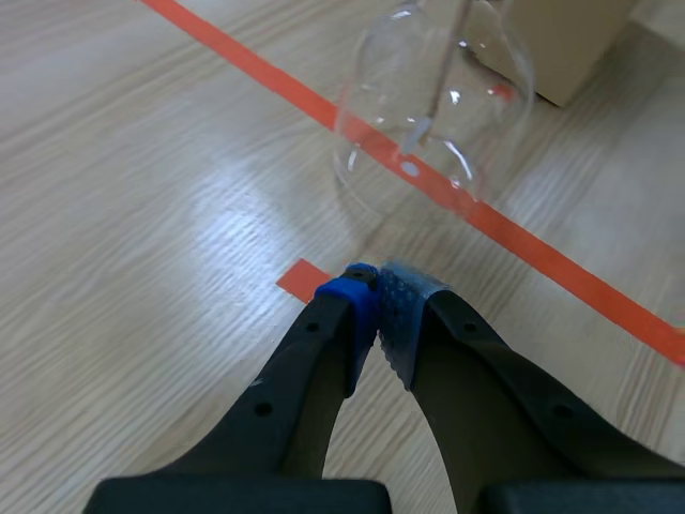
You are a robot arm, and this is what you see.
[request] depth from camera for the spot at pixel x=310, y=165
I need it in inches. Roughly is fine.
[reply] 10
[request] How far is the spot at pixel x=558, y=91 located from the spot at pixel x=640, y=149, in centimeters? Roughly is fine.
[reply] 7
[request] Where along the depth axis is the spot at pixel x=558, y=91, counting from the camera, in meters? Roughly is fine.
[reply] 0.29
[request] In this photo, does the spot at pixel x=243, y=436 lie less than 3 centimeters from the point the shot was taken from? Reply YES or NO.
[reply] NO
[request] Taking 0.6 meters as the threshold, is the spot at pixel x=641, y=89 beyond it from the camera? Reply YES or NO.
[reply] NO
